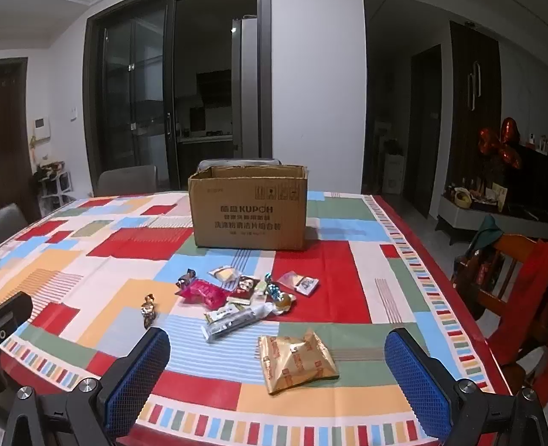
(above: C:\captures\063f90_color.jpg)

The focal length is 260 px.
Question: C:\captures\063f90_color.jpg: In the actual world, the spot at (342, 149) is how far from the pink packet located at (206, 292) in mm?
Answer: Roughly 1477 mm in a straight line.

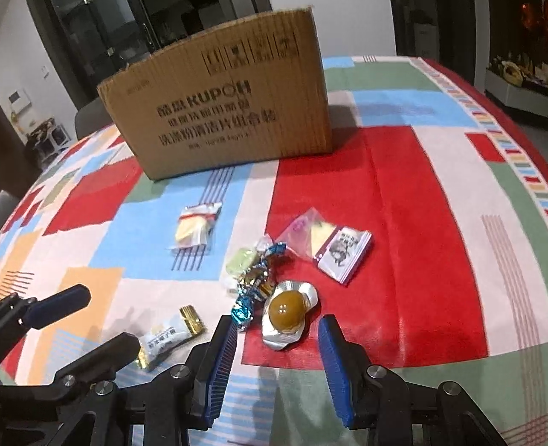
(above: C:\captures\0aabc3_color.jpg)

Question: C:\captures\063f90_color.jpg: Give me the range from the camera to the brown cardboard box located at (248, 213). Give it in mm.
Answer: Its depth is about 511 mm.

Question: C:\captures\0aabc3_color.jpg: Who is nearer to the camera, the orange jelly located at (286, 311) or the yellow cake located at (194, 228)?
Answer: The orange jelly is nearer.

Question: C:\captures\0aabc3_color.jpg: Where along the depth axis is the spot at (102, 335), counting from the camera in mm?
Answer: Close to 182 mm.

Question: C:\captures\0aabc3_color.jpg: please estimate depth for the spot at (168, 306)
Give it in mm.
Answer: Maybe 188 mm.

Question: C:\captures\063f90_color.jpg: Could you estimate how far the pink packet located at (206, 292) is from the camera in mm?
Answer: Looks like 373 mm.

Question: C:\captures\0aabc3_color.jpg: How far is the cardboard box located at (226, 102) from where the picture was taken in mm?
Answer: Somewhere near 230 mm.

